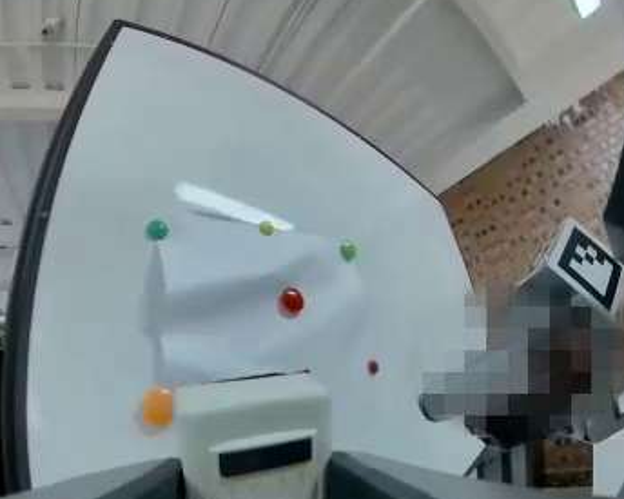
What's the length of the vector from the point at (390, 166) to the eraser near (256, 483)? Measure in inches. The distance is about 37.5 inches.
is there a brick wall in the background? yes, on the right
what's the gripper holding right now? a white block-like object with a black strip
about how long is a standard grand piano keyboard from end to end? it's about 1.2 meters, or roughly 4 feet, across all 88 keys.
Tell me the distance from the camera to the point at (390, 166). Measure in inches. The depth is 35.9 inches.
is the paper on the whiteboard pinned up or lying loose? pinned up
